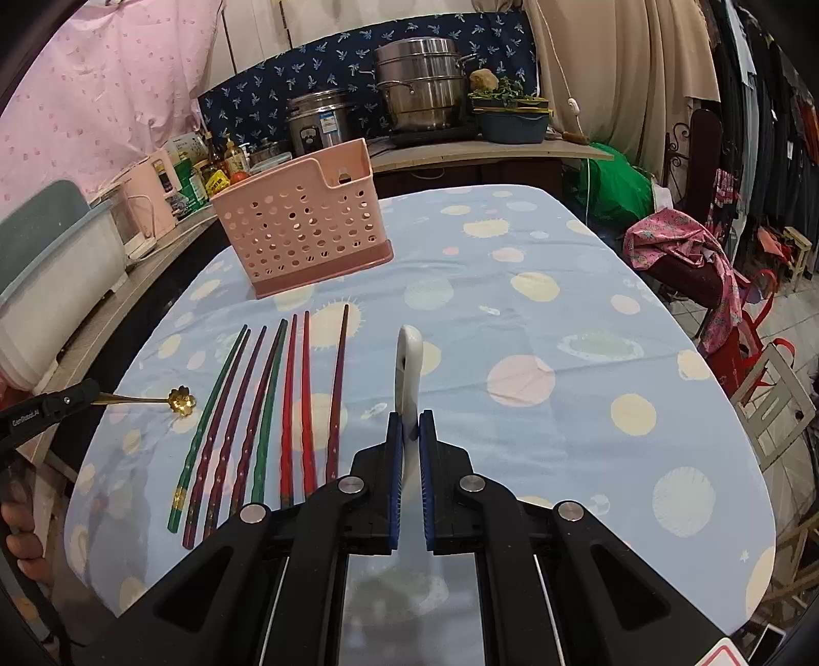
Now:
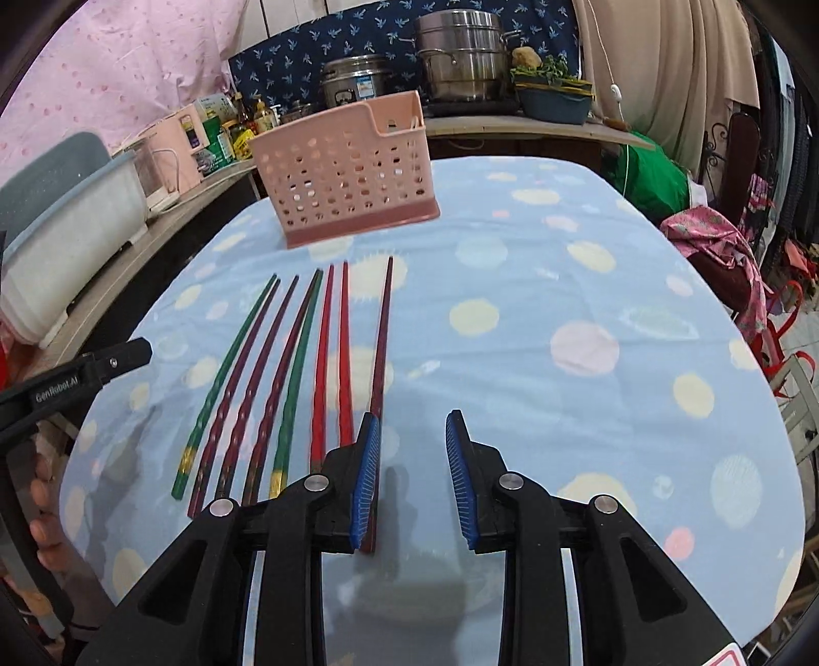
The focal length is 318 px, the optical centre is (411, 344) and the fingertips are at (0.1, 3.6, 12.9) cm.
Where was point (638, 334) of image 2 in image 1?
[577, 360]
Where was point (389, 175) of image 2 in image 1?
[341, 225]
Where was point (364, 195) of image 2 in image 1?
[320, 246]
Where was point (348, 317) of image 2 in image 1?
[309, 364]
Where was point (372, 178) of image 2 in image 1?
[326, 229]
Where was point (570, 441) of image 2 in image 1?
[505, 469]
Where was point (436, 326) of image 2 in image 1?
[385, 370]
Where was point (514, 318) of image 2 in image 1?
[455, 357]
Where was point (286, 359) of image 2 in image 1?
[258, 405]
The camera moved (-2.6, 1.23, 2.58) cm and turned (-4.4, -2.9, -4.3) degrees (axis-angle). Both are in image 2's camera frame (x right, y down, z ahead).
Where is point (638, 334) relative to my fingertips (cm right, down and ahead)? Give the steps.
In image 1: (577, 360)
Lens distortion: too large to triangulate
Depth: about 18.1 cm
Right of the camera: about 15.9 cm
Down from the camera: about -0.7 cm
Offset = (right, down, depth) - fingertips = (15.9, -0.7, 18.1) - (0.1, 3.6, 12.9) = (15.8, -4.3, 5.2) cm
Between the fingers? no
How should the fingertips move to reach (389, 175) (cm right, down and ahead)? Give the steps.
In image 1: (341, 225)
Lens distortion: too large to triangulate
Depth: about 29.5 cm
Right of the camera: about -2.3 cm
Down from the camera: about -17.4 cm
Offset = (right, down, depth) - fingertips = (-2.3, -17.4, 29.5) - (0.1, 3.6, 12.9) = (-2.4, -21.0, 16.6) cm
Between the fingers? no
